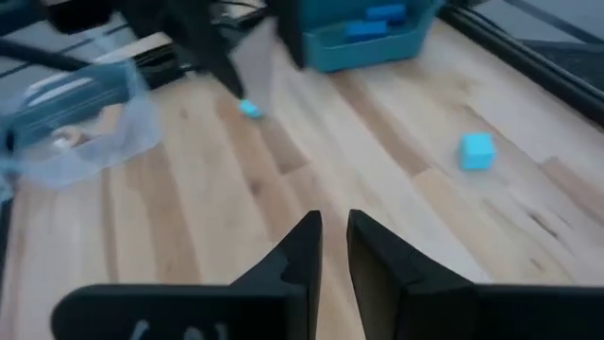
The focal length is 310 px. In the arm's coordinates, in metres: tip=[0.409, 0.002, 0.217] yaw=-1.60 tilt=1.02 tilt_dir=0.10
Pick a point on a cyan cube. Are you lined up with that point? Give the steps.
Cyan cube: pixel (477, 150)
Going straight down, the gripper lands at: (365, 333)
Gap right in the picture ≈ 0.141 m
Gap up in the picture ≈ 0.171 m
Picture right, in the arm's axes = (cos(yaw), sin(yaw)) = (cos(-1.60), sin(-1.60)) = (-0.029, -1.000)
Picture up, in the arm's axes = (-sin(yaw), cos(yaw)) = (1.000, -0.029)
Move = gap right * picture right + gap up * picture up = 0.141 * (-0.029, -1.000) + 0.171 * (1.000, -0.029) = (0.167, -0.146) m
Target = tip + move = (0.409, 0.002) + (0.167, -0.146) = (0.576, -0.144) m
Length of the move = sqrt(0.167^2 + (-0.146)^2) = 0.222 m
Lined up (within 0.02 m)? 0.222 >= 0.02, so no
